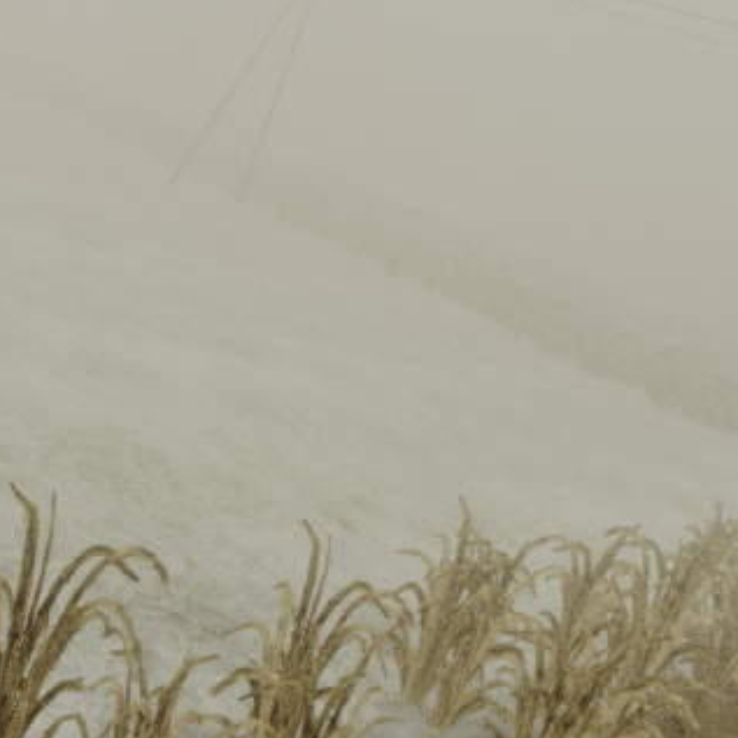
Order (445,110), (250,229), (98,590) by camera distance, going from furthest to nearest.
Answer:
(445,110) > (250,229) > (98,590)

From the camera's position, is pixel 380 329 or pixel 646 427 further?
pixel 646 427

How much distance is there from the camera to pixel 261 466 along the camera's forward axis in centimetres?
988

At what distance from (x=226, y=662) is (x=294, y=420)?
6298 millimetres

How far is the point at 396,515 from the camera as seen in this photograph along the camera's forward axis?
10.2 metres

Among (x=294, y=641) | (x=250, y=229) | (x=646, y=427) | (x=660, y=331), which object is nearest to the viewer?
(x=294, y=641)

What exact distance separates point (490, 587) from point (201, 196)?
28057mm

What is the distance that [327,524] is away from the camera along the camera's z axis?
907 cm

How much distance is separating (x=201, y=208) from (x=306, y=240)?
495cm

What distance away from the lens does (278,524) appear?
855 cm

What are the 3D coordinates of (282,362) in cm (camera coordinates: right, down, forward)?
(-175, -18, 1478)

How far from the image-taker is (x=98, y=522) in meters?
7.04

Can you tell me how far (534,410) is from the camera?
782 inches

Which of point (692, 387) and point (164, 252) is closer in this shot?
point (164, 252)

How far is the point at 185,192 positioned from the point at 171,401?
72.4 feet

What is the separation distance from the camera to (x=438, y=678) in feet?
18.7

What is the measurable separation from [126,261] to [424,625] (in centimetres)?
1267

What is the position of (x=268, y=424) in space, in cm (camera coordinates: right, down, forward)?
(-156, 81, 1139)

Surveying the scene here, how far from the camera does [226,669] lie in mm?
5890

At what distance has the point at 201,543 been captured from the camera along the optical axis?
24.6ft

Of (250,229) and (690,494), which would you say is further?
(250,229)
